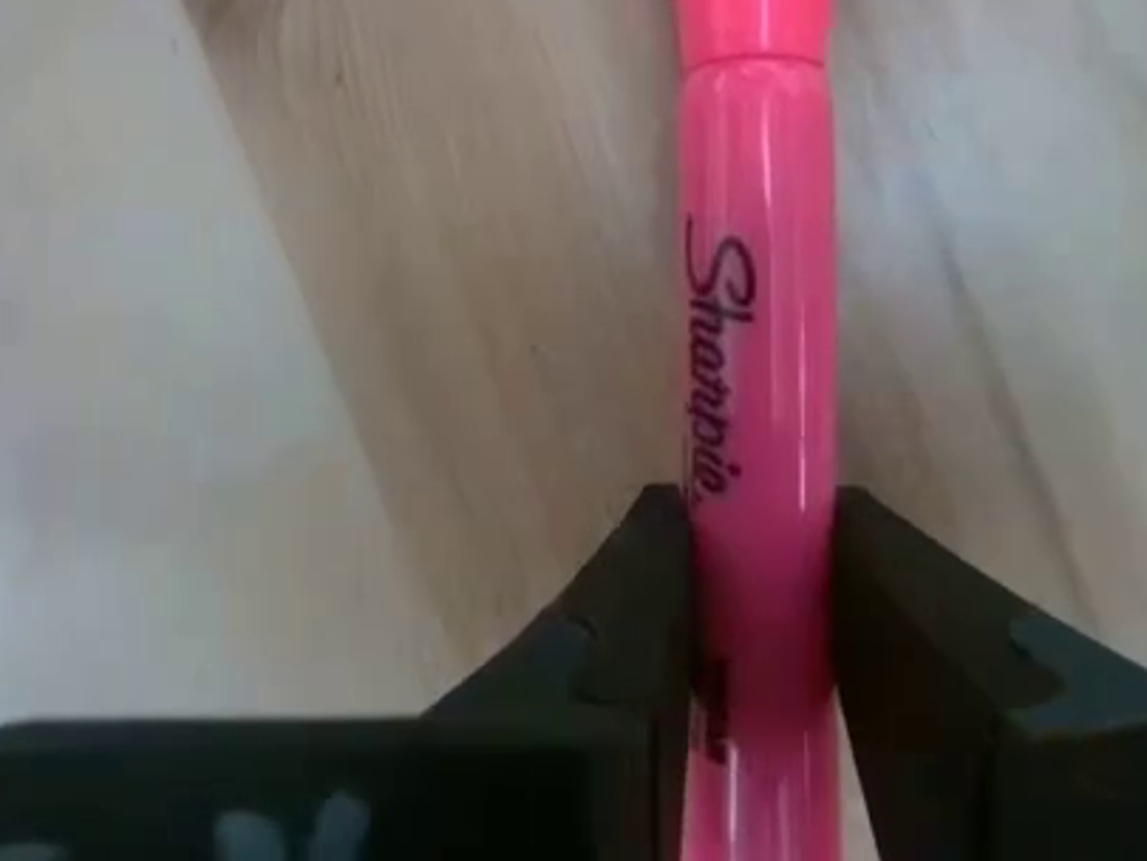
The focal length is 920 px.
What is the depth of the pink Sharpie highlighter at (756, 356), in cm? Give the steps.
Actual span: about 1.4 cm
Endpoints: (689, 357), (833, 356)
Span in pixels = sqrt((833 - 689)^2 + (357 - 356)^2) = 144 px
Distance from the camera = focal length * actual span / span in pixels = 920 * 1.4 / 144 = 8.9 cm
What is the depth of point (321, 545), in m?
0.115
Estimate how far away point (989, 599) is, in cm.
7.5
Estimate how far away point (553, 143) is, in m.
0.111
